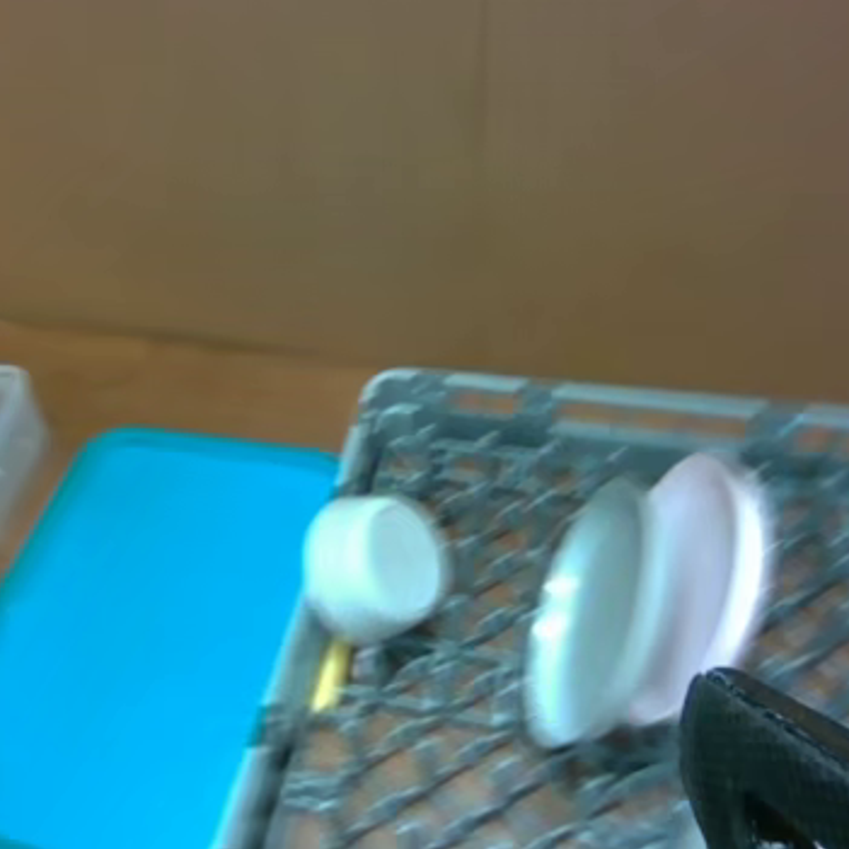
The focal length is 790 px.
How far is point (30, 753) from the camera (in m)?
0.641
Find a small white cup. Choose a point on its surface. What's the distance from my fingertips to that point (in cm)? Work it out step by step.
Where the fingertips would meet: pixel (311, 707), depth ≈ 9.5 cm
Small white cup: pixel (376, 555), depth ≈ 58.0 cm
Forward = object depth - fingertip depth = 58.0 - 9.5 = 48.5 cm
Right of the fingertips ≈ 4.7 cm
Down from the fingertips ≈ 6.6 cm
Distance = √(forward² + right² + down²) = √(48.5² + 4.7² + 6.6²) = 49.2 cm
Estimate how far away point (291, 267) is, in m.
0.820
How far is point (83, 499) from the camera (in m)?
0.816
